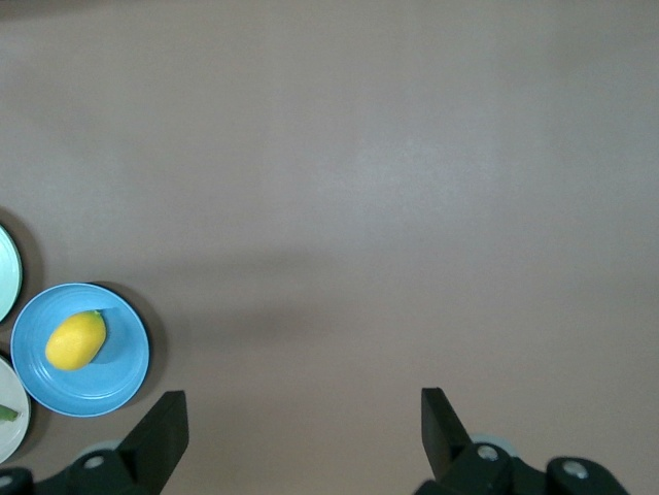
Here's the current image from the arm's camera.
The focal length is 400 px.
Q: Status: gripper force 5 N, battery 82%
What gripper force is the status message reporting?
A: The gripper force is reported as 5 N.
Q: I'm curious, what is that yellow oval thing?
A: It looks like a lemon.
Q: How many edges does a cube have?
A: A cube has 12 edges.
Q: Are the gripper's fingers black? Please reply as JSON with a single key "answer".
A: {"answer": "yes"}
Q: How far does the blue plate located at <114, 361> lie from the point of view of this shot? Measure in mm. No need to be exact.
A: 583
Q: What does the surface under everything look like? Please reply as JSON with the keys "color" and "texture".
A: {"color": "greyish beige", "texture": "smooth"}
